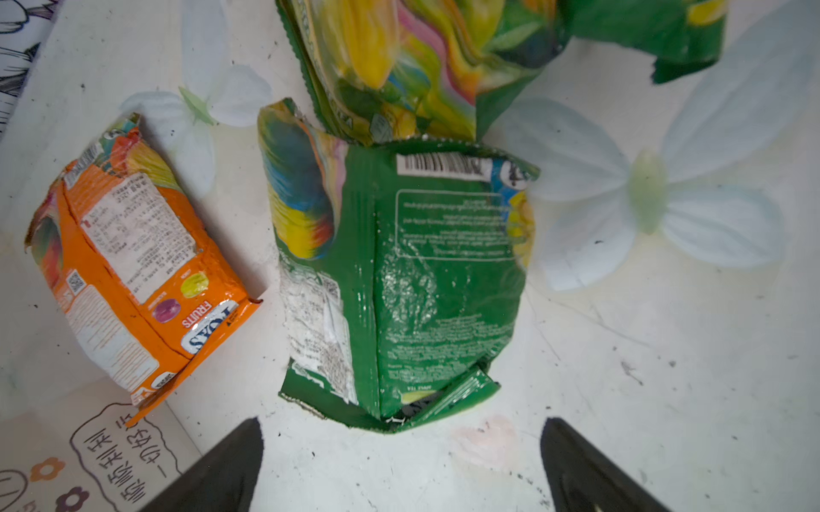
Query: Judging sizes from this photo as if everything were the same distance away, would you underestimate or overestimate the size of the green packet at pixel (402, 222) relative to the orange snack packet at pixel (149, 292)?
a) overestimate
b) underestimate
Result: a)
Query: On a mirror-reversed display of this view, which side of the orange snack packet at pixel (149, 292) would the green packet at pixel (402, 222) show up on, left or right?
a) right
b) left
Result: b)
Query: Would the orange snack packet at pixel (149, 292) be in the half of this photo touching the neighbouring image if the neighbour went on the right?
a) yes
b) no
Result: b)
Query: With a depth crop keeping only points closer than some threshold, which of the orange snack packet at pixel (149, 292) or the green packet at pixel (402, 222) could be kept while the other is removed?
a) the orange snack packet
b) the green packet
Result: b)
